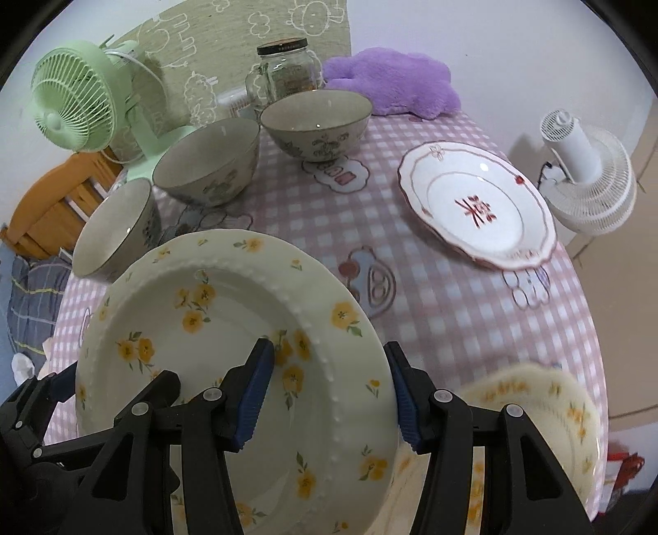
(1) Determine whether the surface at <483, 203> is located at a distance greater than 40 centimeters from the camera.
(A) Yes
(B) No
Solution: B
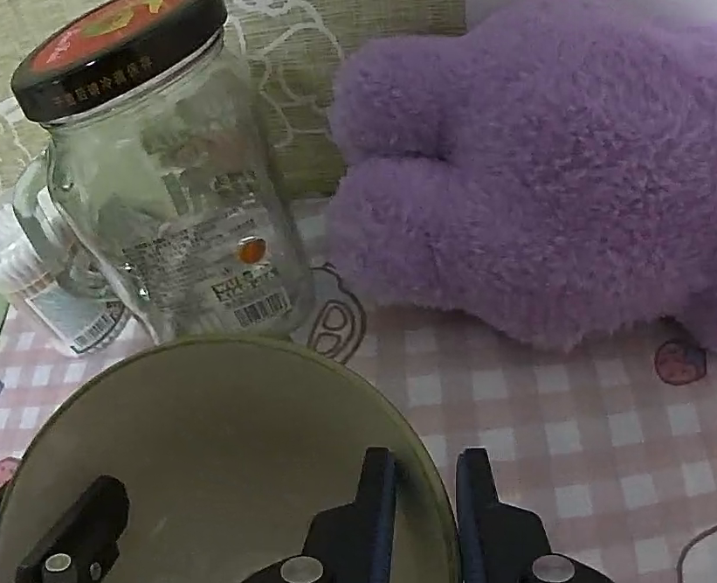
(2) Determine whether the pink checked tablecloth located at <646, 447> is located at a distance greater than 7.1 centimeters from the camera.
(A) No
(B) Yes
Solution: B
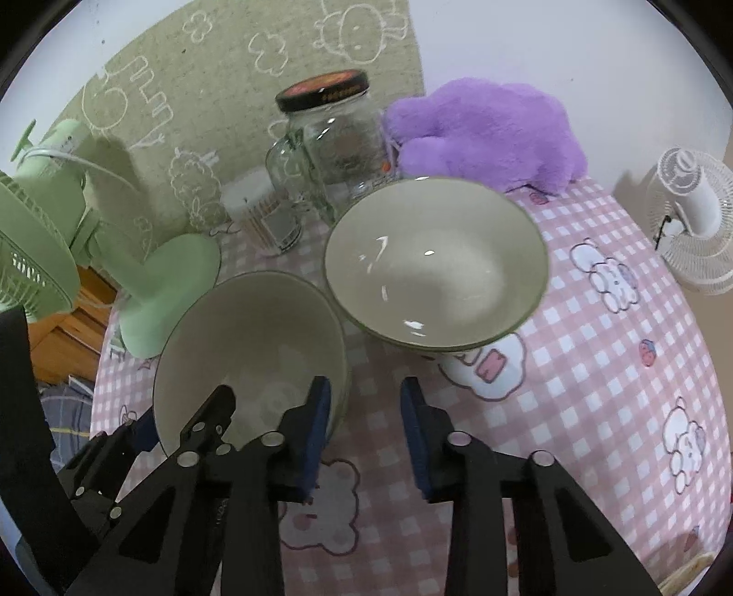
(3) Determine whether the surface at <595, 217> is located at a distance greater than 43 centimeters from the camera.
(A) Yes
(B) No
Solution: B
